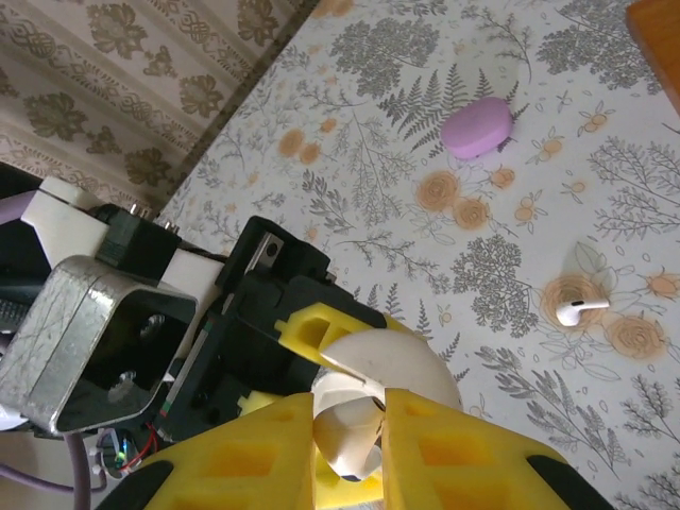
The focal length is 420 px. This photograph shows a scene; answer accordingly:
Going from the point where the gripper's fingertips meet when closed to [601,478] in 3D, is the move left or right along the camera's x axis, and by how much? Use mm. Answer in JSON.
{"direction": "right", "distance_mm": 156}

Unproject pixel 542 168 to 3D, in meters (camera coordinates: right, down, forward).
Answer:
(0.161, -0.070, 0.333)

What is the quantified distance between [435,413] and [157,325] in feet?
0.28

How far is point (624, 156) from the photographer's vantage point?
0.990 ft

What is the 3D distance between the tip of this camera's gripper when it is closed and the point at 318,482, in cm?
5.7

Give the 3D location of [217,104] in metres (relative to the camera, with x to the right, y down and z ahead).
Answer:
(-0.202, -0.241, 0.664)

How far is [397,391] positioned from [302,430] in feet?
0.08

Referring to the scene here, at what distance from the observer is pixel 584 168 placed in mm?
315

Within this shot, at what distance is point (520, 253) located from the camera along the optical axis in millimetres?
320

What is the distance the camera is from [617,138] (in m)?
0.31

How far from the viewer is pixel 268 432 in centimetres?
7.2

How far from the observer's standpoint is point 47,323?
103 millimetres

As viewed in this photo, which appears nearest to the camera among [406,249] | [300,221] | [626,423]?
[626,423]

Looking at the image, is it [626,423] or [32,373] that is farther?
[626,423]

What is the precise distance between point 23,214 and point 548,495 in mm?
149

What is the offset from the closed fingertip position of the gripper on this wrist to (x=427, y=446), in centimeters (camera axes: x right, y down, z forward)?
(1.3, -0.3, -2.3)

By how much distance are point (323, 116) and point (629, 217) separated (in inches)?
13.24

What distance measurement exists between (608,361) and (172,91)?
634 mm

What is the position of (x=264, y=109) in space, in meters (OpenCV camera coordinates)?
(-0.108, -0.198, 0.567)

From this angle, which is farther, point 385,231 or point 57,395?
point 385,231

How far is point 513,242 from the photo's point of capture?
32.5 cm

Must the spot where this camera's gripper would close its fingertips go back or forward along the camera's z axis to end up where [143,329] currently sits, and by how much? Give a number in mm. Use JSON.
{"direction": "forward", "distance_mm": 23}

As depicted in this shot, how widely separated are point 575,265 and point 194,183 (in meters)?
0.50

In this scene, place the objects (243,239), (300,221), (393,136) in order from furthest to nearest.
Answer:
(300,221)
(393,136)
(243,239)

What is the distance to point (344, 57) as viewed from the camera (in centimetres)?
51.1

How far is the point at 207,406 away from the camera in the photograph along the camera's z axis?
0.15 m
